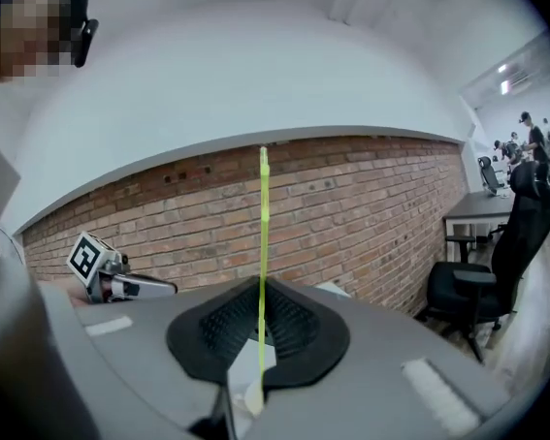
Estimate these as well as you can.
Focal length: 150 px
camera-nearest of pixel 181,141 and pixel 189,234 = Pixel 181,141
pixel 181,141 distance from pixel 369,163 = 36.6 inches
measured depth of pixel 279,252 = 24.9 inches
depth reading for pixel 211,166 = 22.9 inches
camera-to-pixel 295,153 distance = 25.5 inches
